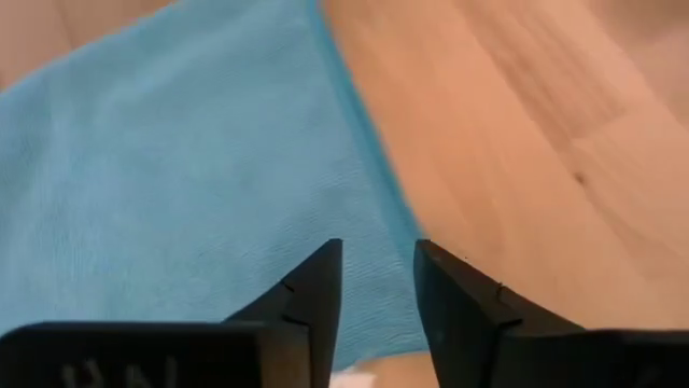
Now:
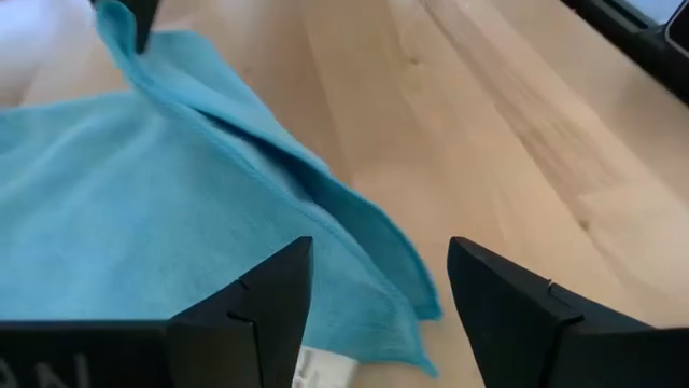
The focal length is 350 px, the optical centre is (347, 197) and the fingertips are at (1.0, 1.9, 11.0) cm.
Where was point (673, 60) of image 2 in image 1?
out of view
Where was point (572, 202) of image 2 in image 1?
[565, 148]
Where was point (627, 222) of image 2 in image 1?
[625, 165]
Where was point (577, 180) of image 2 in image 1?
[571, 118]
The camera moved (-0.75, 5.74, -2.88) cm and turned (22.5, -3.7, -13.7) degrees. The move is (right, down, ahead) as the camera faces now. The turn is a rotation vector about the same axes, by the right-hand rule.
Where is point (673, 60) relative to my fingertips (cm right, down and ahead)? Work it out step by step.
Match in image 1: out of view, so can't triangulate
Depth ≈ 19.2 cm
Right of the camera ≈ 18.1 cm
Down from the camera ≈ -7.6 cm
Offset = (right, down, depth) − fingertips = (18.1, -7.6, 19.2) − (1.0, 1.9, 11.0) = (17.1, -9.5, 8.2) cm
Would the fingertips close on that exact spot? no
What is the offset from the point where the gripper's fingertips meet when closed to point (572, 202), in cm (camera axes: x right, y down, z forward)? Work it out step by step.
Match in image 1: (565, 148)
Lens distortion: small
Corrected for the turn = (565, 148) rotated by (-22.5, 3.7, 13.7) degrees = (600, 350)
Parallax in y = 350 − 202 = 148 px
Pixels from centre = 350 − 197 = 153 px
Depth = (focal length × move down − pixels from centre × move ahead) / parallax = (350 × 5.74 − 153 × (-2.88)) / 148 = (2009 − (-440.64)) / 148 = 2449.64 / 148 = 16.6 cm
Right of the camera = (x − centre x) × depth / focal length = (572 − 347) × 16.6 / 350 = 10.7 cm
Down from the camera = (y − centre y) × depth / focal length = (202 − 197) × 16.6 / 350 = 0.2 cm
Offset = (right, down, depth) − fingertips = (10.7, 0.2, 16.6) − (1.0, 1.9, 11.0) = (9.7, -1.7, 5.6) cm
Would the fingertips close on that exact spot? no
